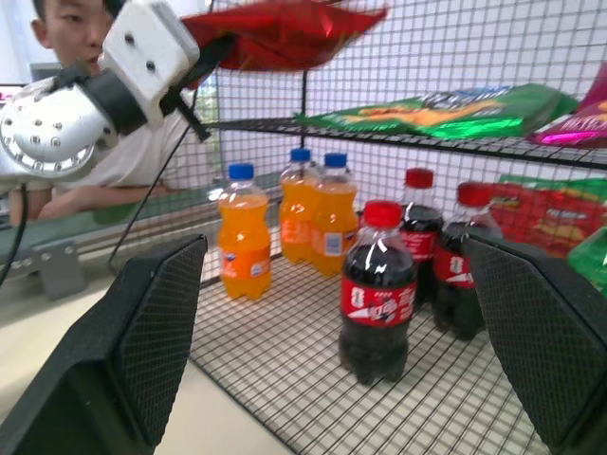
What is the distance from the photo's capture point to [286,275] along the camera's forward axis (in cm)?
50.7

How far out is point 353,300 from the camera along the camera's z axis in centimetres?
31.4

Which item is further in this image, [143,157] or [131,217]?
[143,157]

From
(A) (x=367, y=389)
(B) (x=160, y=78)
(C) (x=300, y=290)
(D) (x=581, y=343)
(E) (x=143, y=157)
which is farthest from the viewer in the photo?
(E) (x=143, y=157)

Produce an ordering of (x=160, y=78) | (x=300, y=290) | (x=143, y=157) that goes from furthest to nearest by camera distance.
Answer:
(x=143, y=157)
(x=300, y=290)
(x=160, y=78)

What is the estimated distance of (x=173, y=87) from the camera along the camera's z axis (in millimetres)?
227

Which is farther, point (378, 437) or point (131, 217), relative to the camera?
point (131, 217)

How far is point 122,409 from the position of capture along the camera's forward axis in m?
0.061

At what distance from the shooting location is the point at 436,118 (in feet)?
0.745

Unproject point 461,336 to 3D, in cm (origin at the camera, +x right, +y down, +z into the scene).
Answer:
(16.4, 11.0, 37.5)

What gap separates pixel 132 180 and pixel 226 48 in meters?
0.843

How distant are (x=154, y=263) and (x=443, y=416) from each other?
0.296 metres

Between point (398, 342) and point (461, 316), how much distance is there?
9.4 centimetres

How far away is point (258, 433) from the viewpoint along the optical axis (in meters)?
0.278

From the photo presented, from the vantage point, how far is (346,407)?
0.994 feet

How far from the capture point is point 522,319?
0.076 m

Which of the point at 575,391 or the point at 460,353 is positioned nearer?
the point at 575,391

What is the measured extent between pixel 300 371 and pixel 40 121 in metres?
0.278

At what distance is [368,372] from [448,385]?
0.071 meters

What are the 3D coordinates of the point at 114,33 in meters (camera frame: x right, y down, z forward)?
(-0.104, -0.109, 0.207)

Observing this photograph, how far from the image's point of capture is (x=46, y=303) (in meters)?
0.458

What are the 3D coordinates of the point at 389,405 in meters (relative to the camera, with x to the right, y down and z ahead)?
(0.074, 0.146, 0.304)

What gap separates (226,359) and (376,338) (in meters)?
0.143
